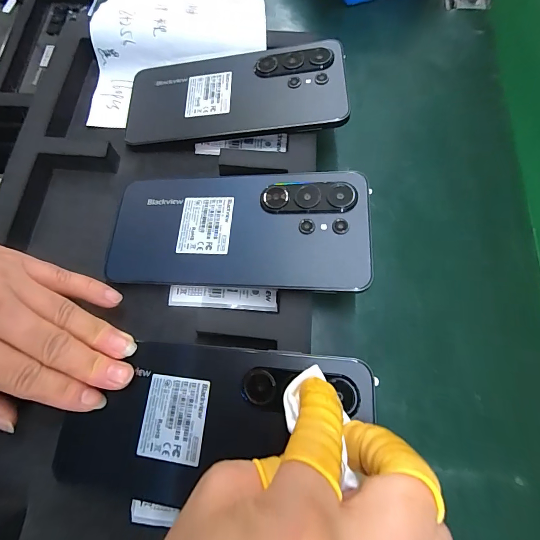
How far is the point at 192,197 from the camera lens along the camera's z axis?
9.00 inches

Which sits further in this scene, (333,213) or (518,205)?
(518,205)

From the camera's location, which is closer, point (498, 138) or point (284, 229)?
point (284, 229)

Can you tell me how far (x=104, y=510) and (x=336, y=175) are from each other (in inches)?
9.19

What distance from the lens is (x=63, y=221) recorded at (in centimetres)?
24.1

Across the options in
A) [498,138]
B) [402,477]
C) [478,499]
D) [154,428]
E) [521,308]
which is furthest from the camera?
[498,138]

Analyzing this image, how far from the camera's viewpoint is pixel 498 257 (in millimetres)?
260

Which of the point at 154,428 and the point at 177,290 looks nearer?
the point at 154,428

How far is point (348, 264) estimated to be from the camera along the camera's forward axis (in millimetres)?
202

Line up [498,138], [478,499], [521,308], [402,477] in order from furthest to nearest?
[498,138], [521,308], [478,499], [402,477]

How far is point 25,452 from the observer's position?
205 millimetres

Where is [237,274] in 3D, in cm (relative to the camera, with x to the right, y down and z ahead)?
(-2.1, 0.1, 21.1)

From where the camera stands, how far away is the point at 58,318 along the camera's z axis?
0.190 meters

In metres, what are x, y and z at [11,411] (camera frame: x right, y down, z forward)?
(-0.144, 0.077, 0.192)

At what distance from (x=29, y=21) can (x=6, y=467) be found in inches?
20.66

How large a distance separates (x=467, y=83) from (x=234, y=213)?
249 millimetres

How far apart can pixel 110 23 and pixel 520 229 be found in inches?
14.19

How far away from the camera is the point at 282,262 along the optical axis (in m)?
0.208

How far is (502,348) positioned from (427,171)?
0.136 metres

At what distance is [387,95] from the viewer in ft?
0.951

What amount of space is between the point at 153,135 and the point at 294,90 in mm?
111

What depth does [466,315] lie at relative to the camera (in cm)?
25.3

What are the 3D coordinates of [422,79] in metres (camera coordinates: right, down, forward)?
(0.133, -0.168, 0.296)
